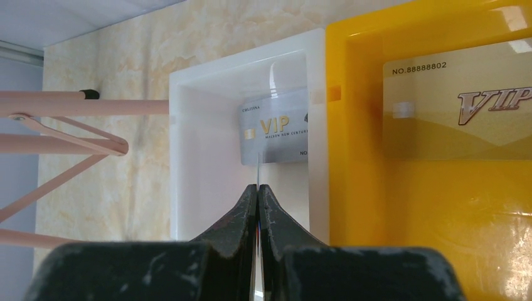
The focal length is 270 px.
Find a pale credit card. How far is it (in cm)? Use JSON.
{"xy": [457, 93], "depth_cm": 13.2}
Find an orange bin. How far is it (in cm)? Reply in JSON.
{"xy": [448, 205], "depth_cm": 16.5}
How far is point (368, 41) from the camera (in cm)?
12.8
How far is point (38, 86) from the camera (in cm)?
61.0
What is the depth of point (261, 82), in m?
0.191
